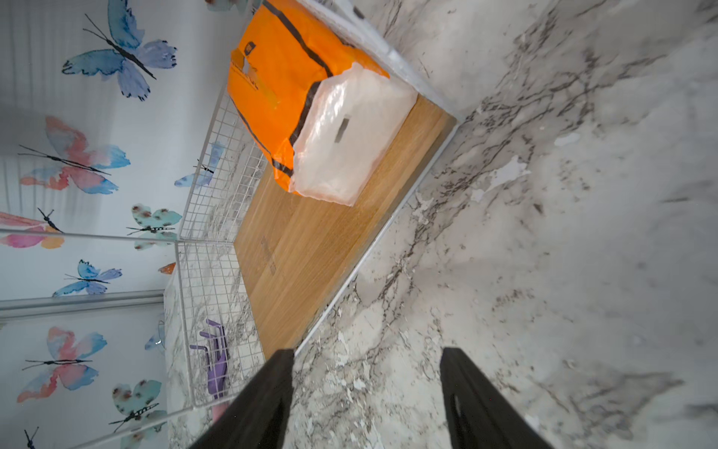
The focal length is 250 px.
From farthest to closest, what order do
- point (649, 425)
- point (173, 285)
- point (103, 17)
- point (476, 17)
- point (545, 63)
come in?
point (173, 285) > point (103, 17) > point (476, 17) > point (545, 63) > point (649, 425)

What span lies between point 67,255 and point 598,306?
0.853 metres

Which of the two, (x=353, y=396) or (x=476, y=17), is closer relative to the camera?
(x=476, y=17)

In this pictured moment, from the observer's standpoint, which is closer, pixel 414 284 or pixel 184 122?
pixel 414 284

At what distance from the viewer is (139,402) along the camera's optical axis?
60.9 cm

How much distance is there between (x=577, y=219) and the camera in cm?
12.0

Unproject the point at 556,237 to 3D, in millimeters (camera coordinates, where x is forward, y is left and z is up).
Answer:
(125, -97, -6)

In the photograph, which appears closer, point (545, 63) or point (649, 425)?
point (649, 425)

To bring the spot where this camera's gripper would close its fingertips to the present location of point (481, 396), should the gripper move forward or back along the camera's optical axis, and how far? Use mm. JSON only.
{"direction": "back", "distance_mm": 26}

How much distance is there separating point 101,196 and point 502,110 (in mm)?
677

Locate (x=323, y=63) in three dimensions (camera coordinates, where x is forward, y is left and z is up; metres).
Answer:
(0.136, 0.020, 0.081)

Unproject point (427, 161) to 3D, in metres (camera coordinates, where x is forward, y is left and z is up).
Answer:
(0.168, -0.045, 0.039)

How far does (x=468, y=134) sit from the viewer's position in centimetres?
15.9

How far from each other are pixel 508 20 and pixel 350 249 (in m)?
0.172

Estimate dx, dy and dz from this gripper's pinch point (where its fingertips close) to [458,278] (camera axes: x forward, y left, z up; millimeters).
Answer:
(60, -60, 19)

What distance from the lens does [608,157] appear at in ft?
0.377

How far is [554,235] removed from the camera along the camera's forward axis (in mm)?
125

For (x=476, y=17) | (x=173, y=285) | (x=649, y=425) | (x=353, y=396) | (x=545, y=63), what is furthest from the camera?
(x=173, y=285)

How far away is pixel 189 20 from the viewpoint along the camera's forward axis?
0.357 metres

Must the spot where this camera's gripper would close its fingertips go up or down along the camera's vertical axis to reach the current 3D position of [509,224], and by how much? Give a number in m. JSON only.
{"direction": "up", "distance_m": 0.050}

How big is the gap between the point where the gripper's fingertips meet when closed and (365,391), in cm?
12.4

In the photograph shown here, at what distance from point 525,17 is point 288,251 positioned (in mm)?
250

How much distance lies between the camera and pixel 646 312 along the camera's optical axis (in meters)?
0.103

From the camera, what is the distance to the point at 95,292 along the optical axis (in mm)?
639

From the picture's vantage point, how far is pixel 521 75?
5.59 inches

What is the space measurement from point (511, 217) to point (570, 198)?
0.027 m

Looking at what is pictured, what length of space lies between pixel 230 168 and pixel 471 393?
0.469 meters
